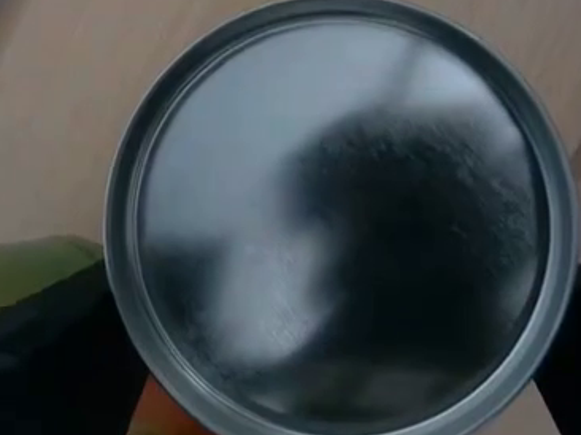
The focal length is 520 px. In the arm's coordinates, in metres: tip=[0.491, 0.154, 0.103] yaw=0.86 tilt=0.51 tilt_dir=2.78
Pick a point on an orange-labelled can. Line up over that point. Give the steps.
Orange-labelled can: pixel (342, 205)
Spot straight below the gripper: (346, 267)
Gap right in the image ≈ 0.004 m
Gap up in the image ≈ 0.011 m
Image right, in the arm's axes = (cos(yaw), sin(yaw)) = (cos(0.86), sin(0.86)) = (0.652, 0.758)
Image up, in the arm's axes = (-sin(yaw), cos(yaw)) = (-0.758, 0.652)
Move = gap right × image right + gap up × image up = 0.004 × (0.652, 0.758) + 0.011 × (-0.758, 0.652) = (-0.006, 0.010) m
New position = tip + move = (0.491, 0.154) + (-0.006, 0.010) = (0.485, 0.164) m
Distance to move = √((-0.006)² + 0.010²) = 0.012 m
Lined up before the move (within 0.02 m)? 0.012 < 0.02, so yes
